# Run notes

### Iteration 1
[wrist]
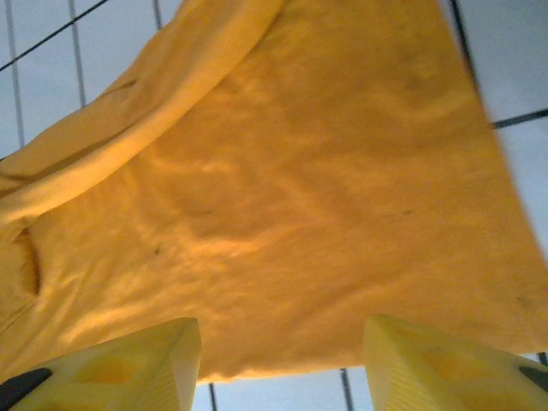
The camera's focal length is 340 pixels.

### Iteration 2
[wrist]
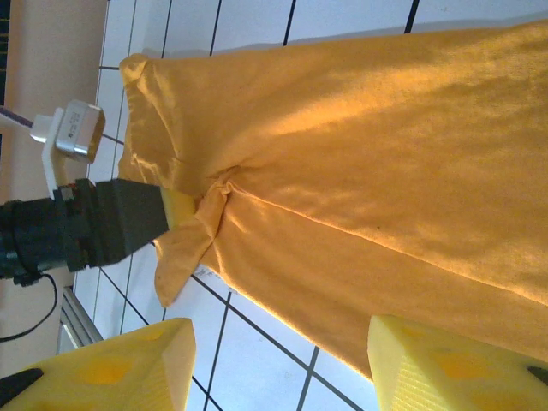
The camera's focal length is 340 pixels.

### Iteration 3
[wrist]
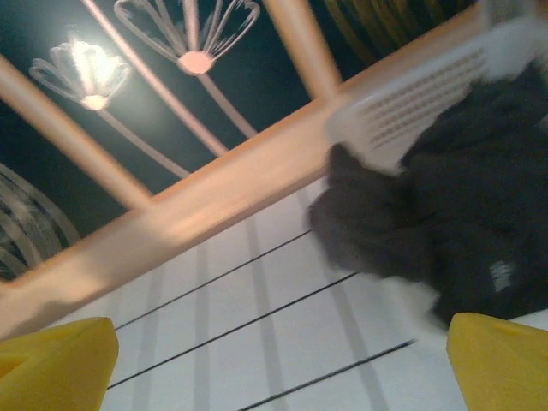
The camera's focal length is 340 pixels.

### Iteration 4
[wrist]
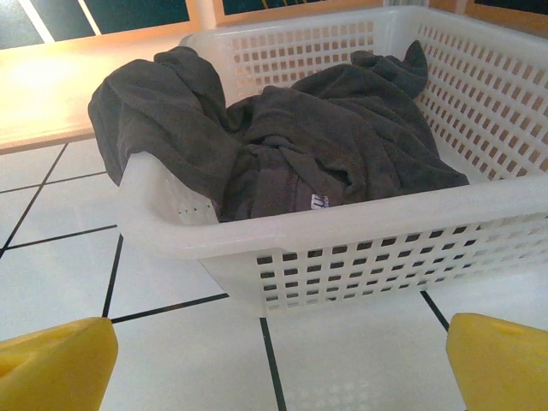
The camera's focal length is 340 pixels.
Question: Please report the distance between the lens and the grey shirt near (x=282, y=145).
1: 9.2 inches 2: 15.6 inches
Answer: 1

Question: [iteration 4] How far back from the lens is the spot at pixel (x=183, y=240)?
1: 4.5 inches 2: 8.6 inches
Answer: 1

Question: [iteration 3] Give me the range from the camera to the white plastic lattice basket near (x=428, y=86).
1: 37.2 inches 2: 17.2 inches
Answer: 2

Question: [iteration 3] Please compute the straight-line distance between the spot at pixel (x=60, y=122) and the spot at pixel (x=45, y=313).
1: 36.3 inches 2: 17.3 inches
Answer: 2

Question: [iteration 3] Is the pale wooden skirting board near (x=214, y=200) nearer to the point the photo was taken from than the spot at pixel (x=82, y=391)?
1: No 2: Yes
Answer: 1

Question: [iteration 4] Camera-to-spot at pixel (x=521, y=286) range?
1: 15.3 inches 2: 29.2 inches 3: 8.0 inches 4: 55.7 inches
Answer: 3

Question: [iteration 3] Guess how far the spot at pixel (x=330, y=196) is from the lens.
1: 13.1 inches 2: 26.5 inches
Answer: 1

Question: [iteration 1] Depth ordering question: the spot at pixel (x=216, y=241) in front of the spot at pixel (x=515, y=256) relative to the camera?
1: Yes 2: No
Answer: 2

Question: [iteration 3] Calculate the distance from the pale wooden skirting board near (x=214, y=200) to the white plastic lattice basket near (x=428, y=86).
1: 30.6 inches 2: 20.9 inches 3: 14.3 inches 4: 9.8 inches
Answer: 3

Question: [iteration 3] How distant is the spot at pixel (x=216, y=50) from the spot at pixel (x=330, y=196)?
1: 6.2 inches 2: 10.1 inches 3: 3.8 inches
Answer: 2

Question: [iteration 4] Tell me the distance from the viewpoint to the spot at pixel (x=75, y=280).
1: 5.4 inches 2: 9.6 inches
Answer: 2

